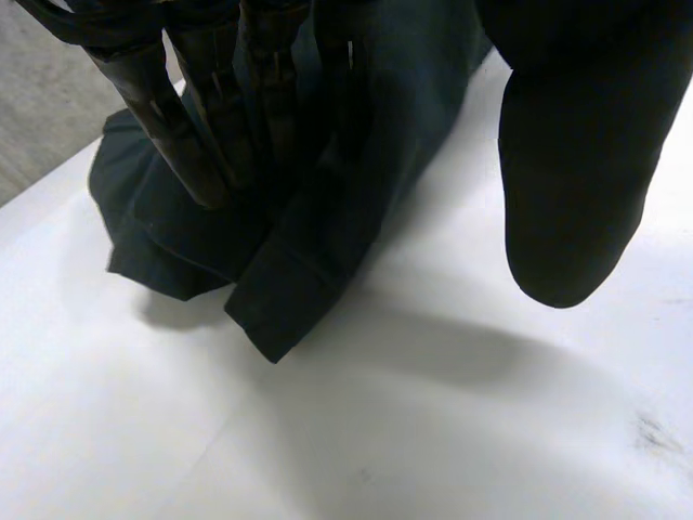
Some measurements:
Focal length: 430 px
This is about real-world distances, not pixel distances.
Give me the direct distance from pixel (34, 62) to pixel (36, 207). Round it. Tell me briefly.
Just about 7 in.
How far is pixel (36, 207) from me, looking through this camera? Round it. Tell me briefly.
Roughly 19 in.
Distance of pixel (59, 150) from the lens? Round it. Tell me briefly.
Pixel (59, 150) sits about 22 in away.
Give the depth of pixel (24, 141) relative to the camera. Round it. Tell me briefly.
Close to 21 in.
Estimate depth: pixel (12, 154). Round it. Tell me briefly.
Depth: 20 in.
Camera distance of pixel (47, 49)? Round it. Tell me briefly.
The camera is 21 in from pixel (47, 49).
